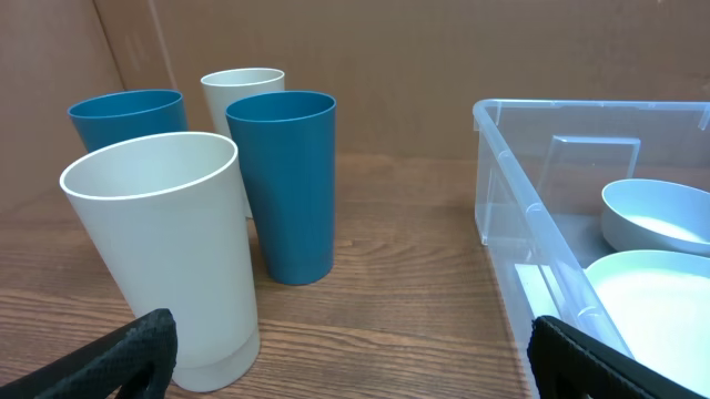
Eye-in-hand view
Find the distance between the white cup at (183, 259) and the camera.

Somewhere near 192 mm.

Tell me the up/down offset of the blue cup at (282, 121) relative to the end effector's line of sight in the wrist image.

Jog 10 mm up.

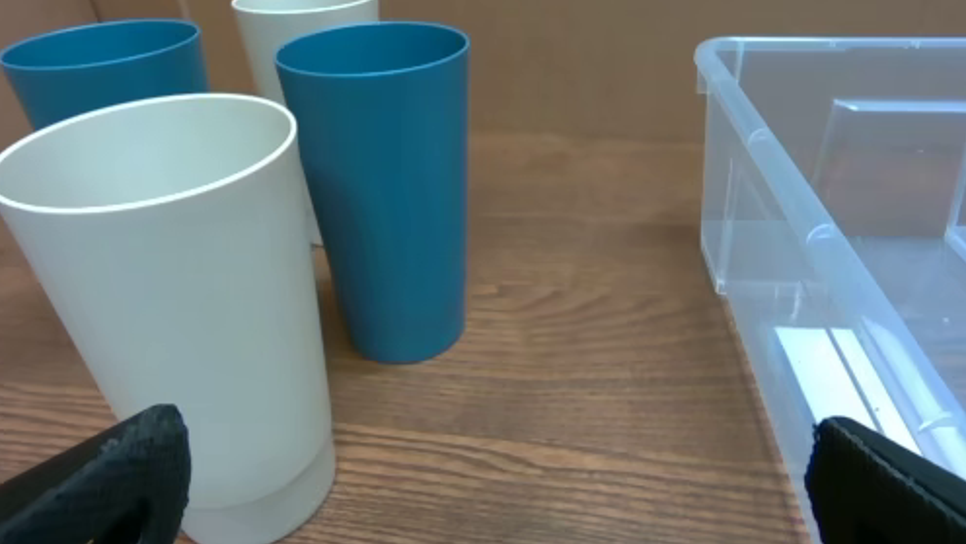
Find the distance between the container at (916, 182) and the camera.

Somewhere near 414 mm.

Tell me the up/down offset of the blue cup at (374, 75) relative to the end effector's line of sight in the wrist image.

Jog 11 mm up.

